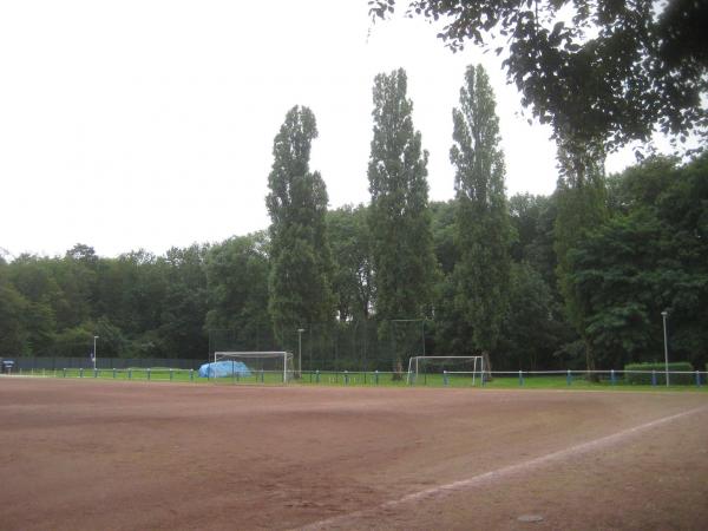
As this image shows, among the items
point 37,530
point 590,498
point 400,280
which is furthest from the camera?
point 400,280

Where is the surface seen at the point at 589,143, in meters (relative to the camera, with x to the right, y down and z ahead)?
(3.12, -1.62, 9.16)

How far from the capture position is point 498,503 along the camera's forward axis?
294 inches

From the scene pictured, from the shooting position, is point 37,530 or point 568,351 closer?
point 37,530

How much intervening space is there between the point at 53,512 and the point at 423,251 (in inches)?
1628

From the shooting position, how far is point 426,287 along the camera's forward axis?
155 feet

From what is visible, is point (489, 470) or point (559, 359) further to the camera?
point (559, 359)

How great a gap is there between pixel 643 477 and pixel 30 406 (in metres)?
18.2

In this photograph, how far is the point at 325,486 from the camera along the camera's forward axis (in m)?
8.54

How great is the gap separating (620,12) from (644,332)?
36.1m

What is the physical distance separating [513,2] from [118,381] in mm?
43698

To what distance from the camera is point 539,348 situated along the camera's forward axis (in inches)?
2368

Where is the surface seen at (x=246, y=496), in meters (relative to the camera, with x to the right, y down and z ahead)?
(-1.24, 2.64, 7.91)

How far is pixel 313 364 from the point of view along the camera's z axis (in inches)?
1785

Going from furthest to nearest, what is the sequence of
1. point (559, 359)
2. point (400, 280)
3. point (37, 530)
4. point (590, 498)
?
point (559, 359) → point (400, 280) → point (590, 498) → point (37, 530)

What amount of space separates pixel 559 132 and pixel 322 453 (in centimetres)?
629

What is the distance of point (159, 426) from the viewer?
1495cm

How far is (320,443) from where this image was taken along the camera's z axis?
12602 millimetres

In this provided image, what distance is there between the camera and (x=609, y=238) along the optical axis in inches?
1642

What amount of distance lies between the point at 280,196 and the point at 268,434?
126 feet

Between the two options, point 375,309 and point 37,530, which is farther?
point 375,309

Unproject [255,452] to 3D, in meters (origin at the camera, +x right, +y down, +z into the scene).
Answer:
(-1.62, 3.07, 11.34)

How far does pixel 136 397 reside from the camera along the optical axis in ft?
88.7
